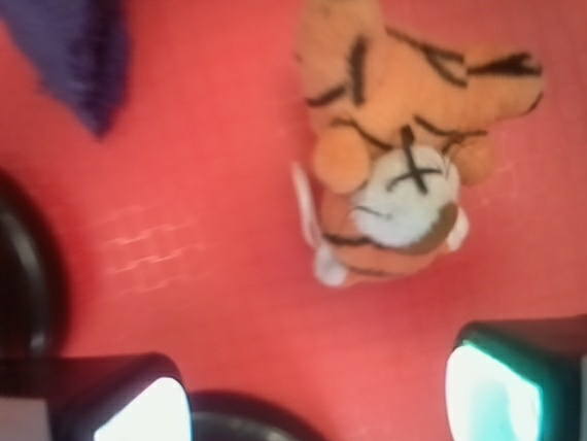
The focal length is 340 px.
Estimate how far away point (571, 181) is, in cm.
9.0
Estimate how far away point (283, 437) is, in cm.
10.5
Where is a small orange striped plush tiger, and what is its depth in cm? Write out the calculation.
Position in the image: (404, 107)
Opposite edges: (418, 269), (420, 38)
Apparent span = sqrt((420 - 418)**2 + (269 - 38)**2) = 231 px
Real span ~ 4.5 cm
Distance = focal length * real span / apparent span = 340 * 4.5 / 231 = 6.6 cm
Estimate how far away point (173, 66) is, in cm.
9.3
